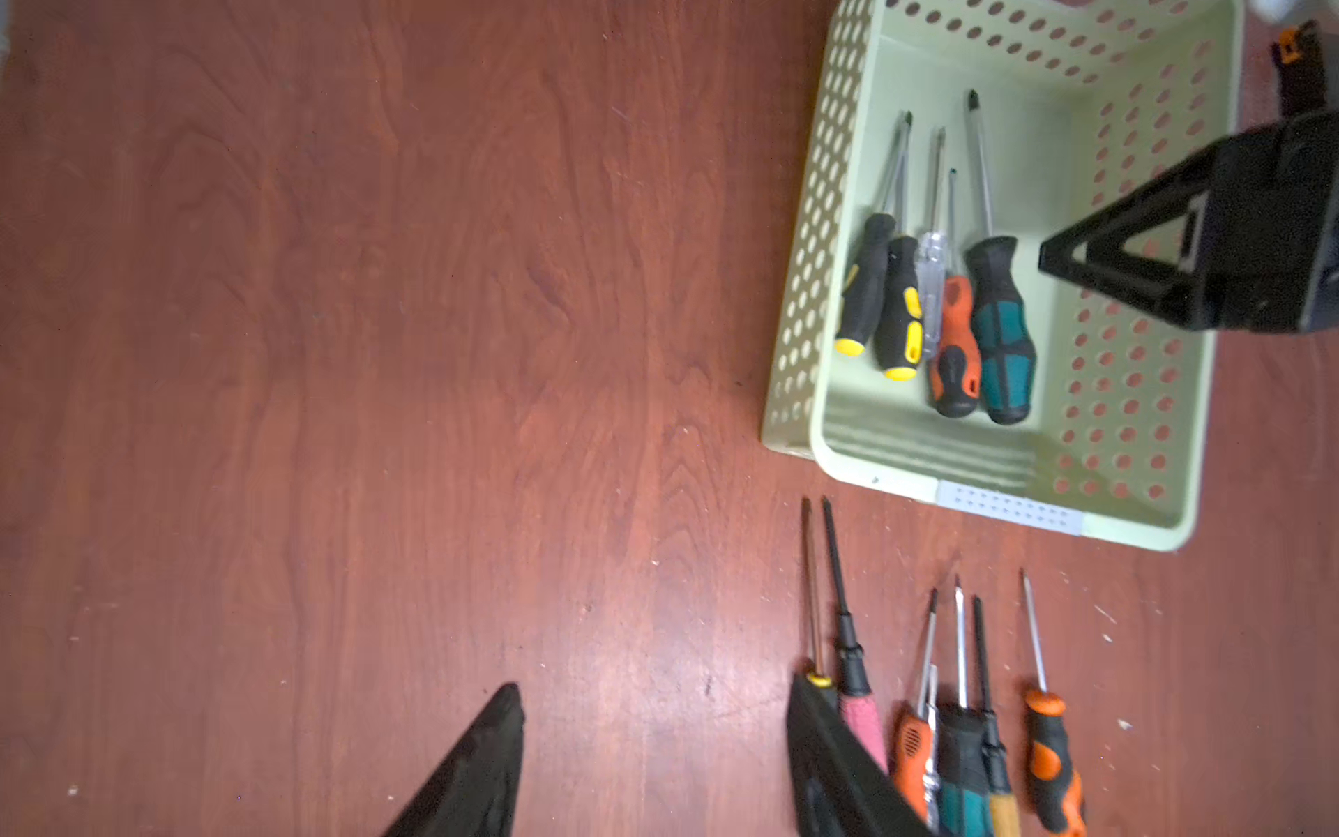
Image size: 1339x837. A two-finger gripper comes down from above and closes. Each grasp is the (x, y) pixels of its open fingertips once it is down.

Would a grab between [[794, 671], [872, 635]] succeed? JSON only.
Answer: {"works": true}

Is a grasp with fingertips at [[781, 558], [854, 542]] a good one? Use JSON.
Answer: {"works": false, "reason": "slips"}

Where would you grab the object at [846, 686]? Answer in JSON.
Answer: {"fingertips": [[794, 649], [868, 629]]}

